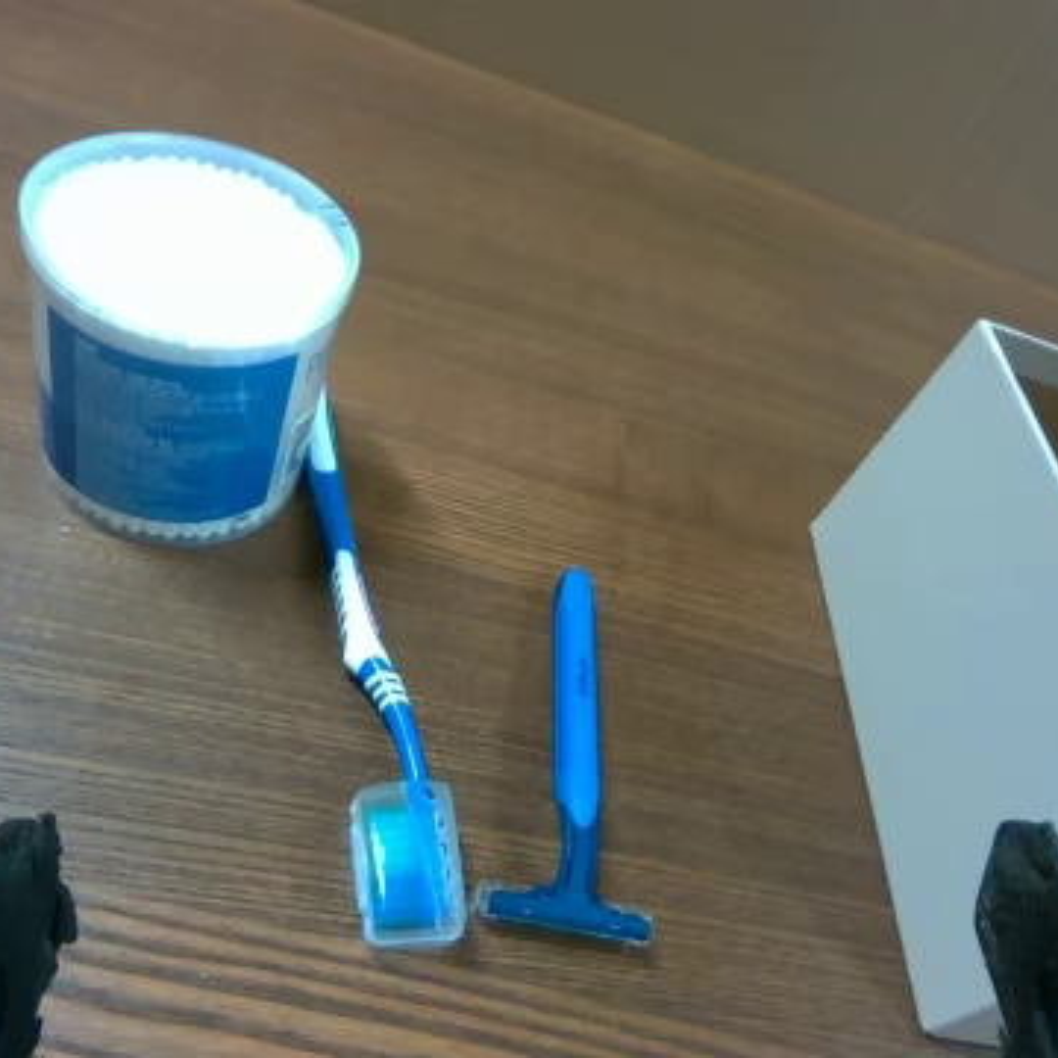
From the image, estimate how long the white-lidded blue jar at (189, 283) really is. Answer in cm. Roughly 10.7 cm
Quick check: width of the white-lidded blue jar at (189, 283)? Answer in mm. Roughly 69 mm
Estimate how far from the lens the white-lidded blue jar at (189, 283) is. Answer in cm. Roughly 22.4 cm
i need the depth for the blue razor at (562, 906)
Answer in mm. Roughly 230 mm
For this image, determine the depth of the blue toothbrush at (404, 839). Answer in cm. Roughly 22.6 cm
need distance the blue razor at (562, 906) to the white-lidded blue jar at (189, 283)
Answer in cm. Roughly 17.3 cm
